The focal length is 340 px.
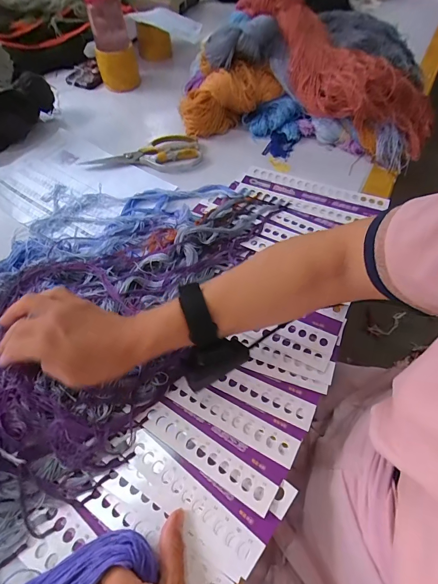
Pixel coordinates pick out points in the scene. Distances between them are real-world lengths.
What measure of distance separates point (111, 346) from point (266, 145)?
1.724ft

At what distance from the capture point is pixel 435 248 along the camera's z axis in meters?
0.230

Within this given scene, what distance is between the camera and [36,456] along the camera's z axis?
336 millimetres

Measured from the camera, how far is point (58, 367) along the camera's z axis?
0.322 metres

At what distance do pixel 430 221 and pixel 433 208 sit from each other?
0.011 metres

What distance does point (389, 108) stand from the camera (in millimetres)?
618

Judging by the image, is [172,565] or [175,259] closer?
[172,565]

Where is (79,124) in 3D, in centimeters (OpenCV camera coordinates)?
(-30.4, -36.5, 74.5)

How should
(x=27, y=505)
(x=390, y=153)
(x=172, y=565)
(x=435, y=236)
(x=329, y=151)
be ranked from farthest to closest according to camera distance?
1. (x=329, y=151)
2. (x=390, y=153)
3. (x=27, y=505)
4. (x=172, y=565)
5. (x=435, y=236)

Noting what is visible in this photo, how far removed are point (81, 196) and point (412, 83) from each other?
2.062 ft

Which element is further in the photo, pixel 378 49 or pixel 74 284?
pixel 378 49

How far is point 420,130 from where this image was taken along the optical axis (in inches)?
24.94

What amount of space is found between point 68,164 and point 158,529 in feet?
1.988

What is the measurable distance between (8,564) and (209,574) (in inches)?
7.04

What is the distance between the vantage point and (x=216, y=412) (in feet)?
1.228

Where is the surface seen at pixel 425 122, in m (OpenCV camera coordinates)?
(0.383, -0.314, 0.635)

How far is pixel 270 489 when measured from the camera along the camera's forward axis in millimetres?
329

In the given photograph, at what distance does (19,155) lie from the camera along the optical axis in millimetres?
658

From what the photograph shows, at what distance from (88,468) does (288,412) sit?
21.3cm

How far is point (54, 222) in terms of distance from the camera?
21.32 inches

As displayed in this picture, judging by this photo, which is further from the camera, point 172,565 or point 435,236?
point 172,565

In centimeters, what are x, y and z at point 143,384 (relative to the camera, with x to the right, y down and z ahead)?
(-8.4, 10.4, 38.5)

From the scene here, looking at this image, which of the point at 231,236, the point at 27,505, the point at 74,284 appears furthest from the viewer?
the point at 231,236
